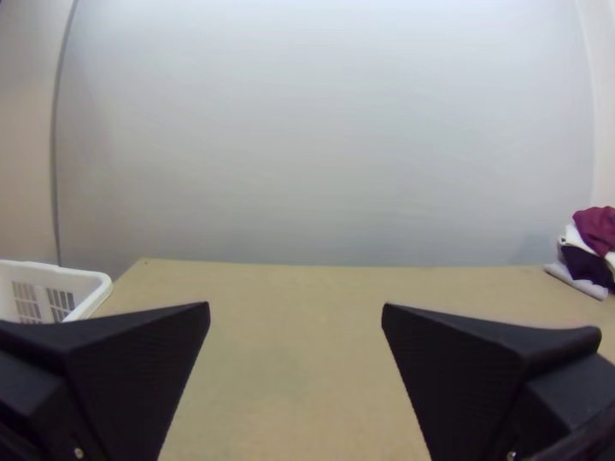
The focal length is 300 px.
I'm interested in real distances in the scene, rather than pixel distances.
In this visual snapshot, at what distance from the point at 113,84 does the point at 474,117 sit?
3.079 feet

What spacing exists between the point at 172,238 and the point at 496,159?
89.1cm

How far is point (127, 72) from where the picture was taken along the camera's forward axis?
54.8 centimetres

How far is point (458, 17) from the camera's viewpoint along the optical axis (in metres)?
0.576

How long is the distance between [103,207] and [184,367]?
2.404 feet

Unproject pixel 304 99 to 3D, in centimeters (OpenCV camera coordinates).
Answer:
(-0.5, -29.4, 61.5)

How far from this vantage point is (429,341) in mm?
74

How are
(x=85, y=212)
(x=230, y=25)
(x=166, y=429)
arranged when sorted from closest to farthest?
(x=166, y=429), (x=230, y=25), (x=85, y=212)

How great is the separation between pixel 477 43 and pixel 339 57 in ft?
1.389

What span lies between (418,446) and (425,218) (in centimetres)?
61.0

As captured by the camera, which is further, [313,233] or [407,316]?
[313,233]

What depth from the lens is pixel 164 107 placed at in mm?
584

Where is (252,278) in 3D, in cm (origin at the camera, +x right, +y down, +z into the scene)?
(-9.3, 8.2, 49.0)

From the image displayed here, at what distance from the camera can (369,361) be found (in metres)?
0.297

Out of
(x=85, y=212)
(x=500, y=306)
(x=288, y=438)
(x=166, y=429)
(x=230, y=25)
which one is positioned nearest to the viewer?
(x=166, y=429)

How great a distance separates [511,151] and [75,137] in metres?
1.214

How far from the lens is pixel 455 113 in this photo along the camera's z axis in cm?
65.2

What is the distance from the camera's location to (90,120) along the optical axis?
566 mm

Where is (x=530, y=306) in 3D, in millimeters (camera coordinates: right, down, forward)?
(417, 137, 418)

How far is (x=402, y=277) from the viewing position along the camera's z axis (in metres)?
0.540

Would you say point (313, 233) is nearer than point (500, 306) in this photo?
No

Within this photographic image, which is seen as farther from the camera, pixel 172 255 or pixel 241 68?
pixel 172 255

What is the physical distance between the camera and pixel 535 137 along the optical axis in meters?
0.689
